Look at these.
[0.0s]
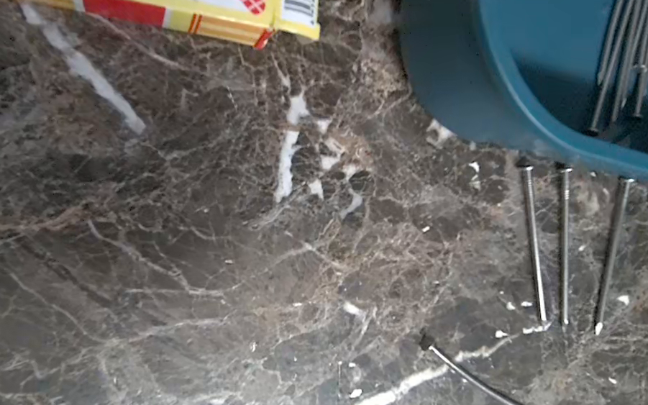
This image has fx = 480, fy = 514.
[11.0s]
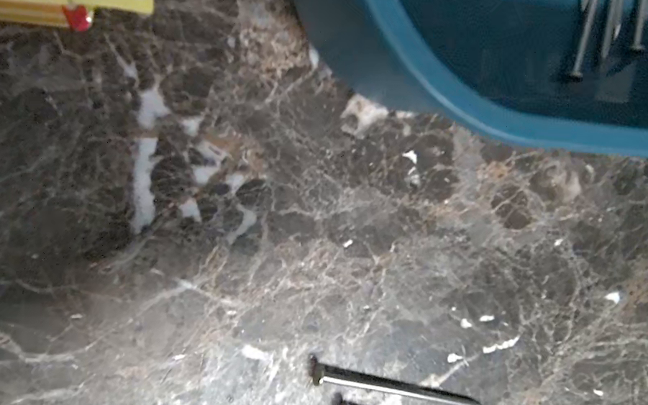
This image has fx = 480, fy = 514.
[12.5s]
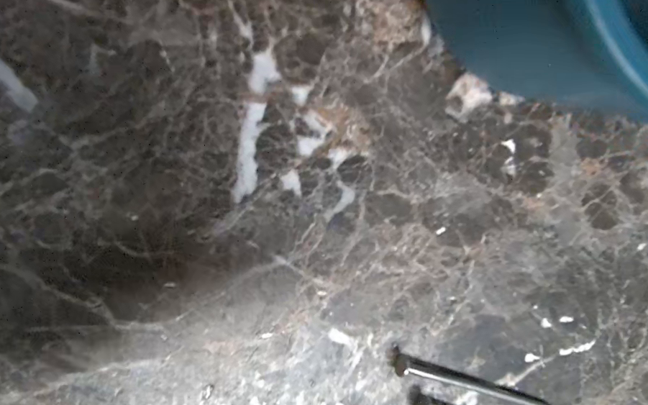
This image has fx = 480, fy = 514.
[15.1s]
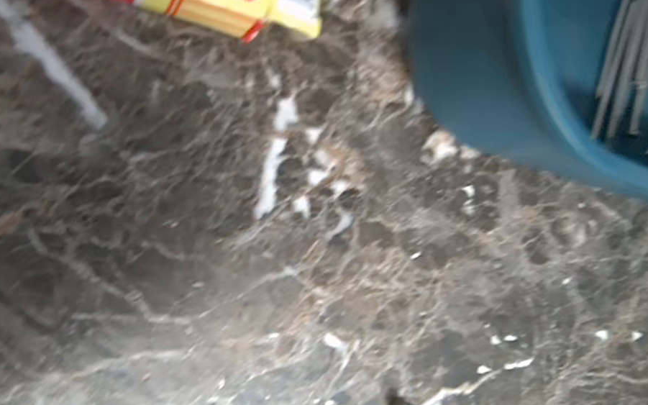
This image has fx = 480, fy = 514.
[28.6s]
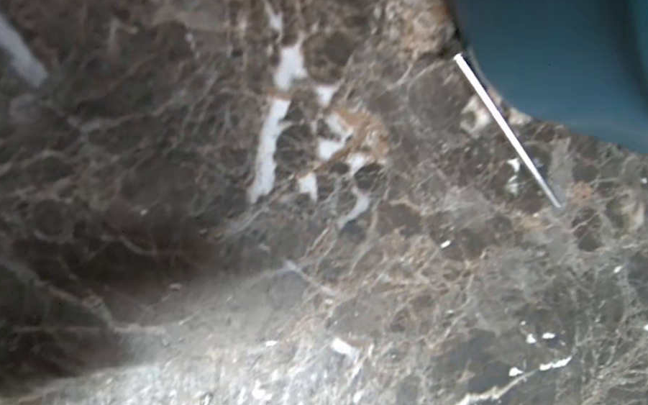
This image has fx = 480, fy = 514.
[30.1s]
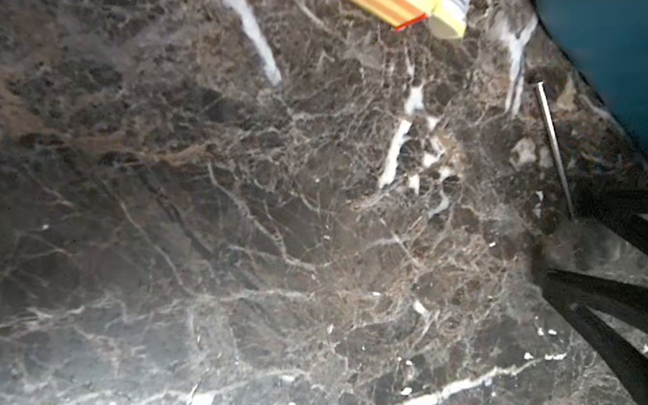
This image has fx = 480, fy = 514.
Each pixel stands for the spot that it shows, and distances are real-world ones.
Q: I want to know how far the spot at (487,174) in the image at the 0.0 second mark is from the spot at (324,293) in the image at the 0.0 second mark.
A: 91 millimetres
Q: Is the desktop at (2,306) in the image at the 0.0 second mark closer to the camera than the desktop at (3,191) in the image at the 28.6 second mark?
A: no
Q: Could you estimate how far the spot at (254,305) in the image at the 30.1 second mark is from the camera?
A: 161 millimetres
